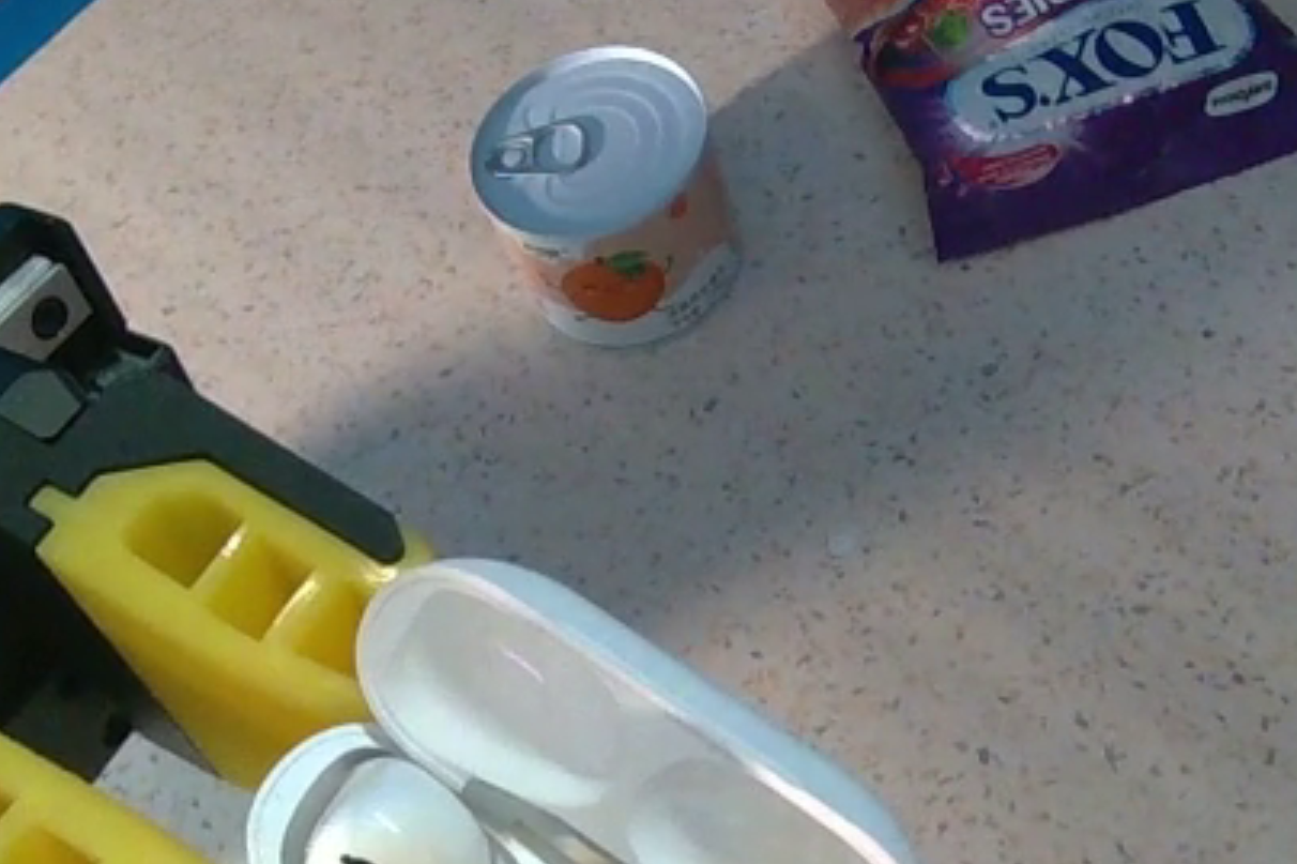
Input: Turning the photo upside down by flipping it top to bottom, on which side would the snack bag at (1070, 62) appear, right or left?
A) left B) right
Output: B
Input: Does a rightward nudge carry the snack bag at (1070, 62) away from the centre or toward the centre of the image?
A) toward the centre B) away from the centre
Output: B
